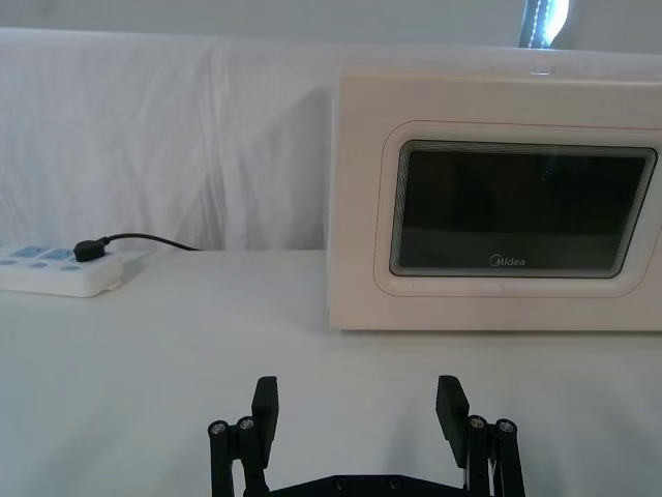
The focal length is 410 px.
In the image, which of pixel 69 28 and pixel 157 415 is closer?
pixel 157 415

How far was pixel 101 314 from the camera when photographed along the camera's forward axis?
44.3 cm

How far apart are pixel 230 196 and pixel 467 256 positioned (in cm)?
40.9

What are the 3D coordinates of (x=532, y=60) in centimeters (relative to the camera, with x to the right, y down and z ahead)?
(30.9, -29.4, 63.7)

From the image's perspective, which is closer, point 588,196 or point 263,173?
point 588,196

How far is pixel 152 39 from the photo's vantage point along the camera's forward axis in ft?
1.890

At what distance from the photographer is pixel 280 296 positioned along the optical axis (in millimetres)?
493

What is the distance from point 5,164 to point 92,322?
37.0 cm

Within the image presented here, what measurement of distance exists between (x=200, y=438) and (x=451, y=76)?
0.330m

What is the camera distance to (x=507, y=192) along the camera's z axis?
0.362 meters

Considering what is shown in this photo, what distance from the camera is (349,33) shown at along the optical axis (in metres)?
0.795

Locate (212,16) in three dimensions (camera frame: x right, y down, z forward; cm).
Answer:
(-22.4, -42.5, 74.5)

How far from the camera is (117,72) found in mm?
583

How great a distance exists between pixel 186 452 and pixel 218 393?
0.195 feet

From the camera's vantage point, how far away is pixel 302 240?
2.268ft

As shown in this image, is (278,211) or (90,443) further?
(278,211)

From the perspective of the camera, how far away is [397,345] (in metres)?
0.402

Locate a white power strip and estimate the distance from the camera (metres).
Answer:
[56, 269], 0.477 metres
